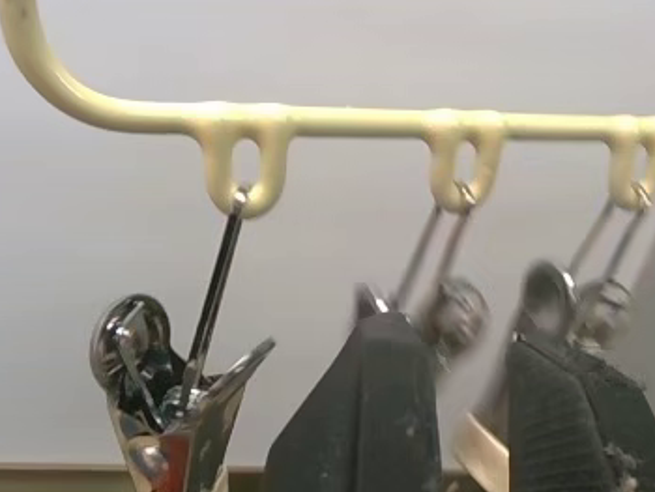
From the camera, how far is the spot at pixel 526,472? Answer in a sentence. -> It's roughly 8.3 cm from the lens.
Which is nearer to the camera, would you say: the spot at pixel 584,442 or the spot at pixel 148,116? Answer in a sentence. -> The nearer one is the spot at pixel 584,442.
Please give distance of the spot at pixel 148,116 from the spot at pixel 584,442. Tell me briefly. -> Roughly 10.2 cm in a straight line.
